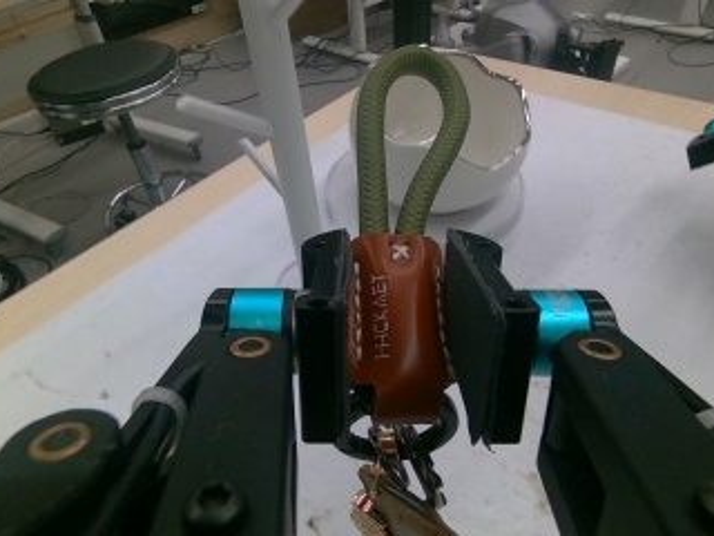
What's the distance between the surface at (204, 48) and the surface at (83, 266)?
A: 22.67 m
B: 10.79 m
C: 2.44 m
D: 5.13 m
C
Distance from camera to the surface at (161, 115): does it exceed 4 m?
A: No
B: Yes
A
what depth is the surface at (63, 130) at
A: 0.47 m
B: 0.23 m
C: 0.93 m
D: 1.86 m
D
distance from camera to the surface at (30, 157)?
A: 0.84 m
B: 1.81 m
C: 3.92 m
B
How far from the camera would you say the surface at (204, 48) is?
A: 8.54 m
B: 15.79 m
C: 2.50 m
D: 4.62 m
C
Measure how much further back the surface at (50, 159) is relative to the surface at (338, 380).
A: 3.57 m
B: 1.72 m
B
